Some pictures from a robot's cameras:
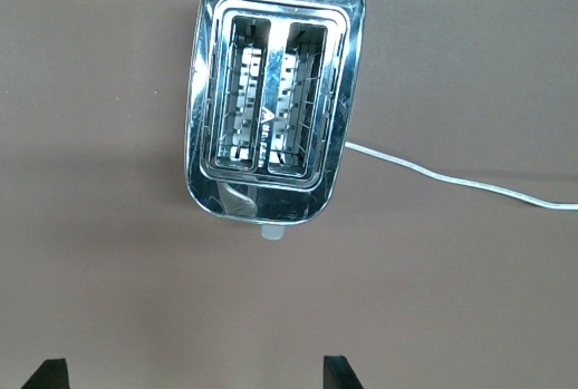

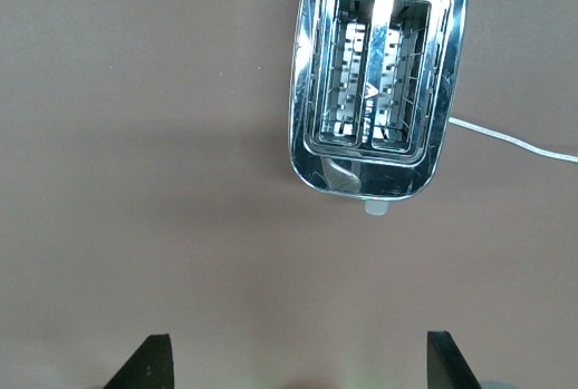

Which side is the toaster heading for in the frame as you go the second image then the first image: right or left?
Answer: Left
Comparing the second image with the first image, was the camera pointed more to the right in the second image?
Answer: No
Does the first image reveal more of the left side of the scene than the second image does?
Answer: No
